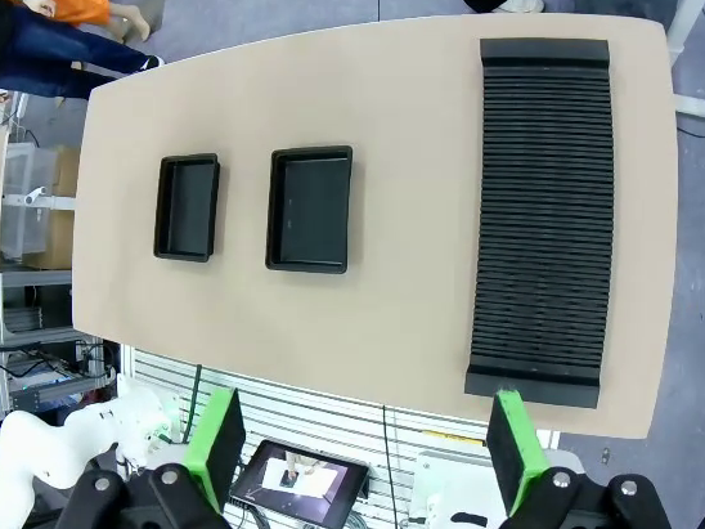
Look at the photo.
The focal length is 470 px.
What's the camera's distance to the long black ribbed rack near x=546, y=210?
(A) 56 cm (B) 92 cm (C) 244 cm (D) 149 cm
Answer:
(A) 56 cm
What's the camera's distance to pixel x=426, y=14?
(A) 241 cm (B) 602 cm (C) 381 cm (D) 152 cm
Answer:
(D) 152 cm
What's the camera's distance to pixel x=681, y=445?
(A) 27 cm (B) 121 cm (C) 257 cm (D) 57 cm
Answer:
(B) 121 cm
